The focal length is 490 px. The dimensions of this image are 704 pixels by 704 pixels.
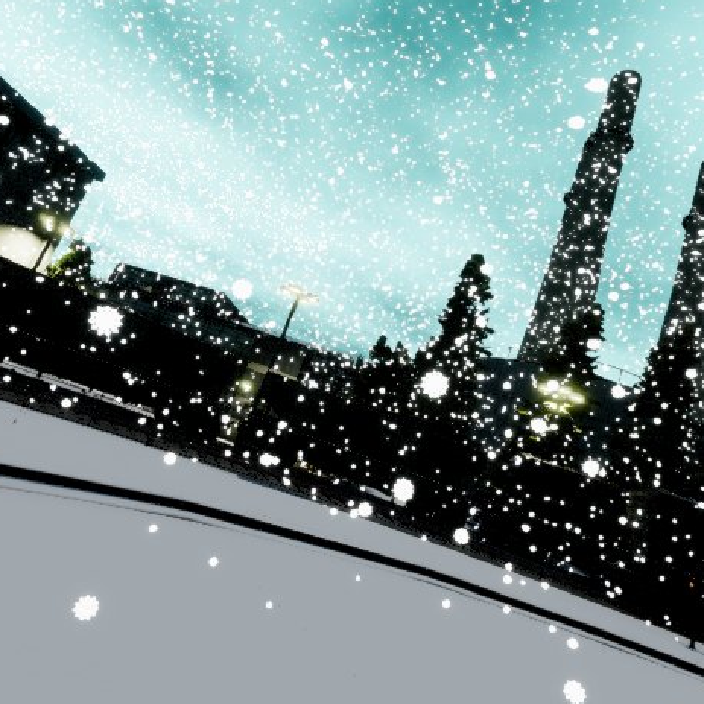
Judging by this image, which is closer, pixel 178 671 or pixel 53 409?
pixel 178 671

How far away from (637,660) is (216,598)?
38.5ft

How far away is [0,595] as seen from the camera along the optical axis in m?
4.52

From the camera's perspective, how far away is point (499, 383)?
39.8 m

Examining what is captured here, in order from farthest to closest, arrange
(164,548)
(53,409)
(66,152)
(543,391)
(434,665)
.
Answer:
1. (66,152)
2. (543,391)
3. (53,409)
4. (164,548)
5. (434,665)

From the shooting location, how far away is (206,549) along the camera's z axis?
8.21 metres

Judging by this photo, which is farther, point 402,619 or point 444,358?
point 444,358

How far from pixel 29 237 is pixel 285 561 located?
35859mm

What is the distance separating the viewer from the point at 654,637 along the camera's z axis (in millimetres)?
15566

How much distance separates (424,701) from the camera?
573 centimetres

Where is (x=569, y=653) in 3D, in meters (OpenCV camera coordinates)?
(4.58, 6.34, 10.71)

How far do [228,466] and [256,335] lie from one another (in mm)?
16879

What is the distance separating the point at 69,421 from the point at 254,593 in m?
11.5

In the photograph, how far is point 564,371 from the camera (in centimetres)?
3161

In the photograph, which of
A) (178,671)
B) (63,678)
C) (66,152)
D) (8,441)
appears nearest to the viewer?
(63,678)

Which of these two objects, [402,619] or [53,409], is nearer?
[402,619]

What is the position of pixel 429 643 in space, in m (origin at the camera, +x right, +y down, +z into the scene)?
(1.19, 4.49, 7.79)

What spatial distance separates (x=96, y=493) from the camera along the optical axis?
8.70 metres

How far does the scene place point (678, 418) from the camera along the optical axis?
31.5 meters

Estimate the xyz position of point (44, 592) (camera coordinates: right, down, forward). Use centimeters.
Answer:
(-303, 236, 487)

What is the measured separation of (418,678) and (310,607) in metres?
1.82

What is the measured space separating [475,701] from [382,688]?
146cm

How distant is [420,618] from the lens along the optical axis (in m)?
9.05
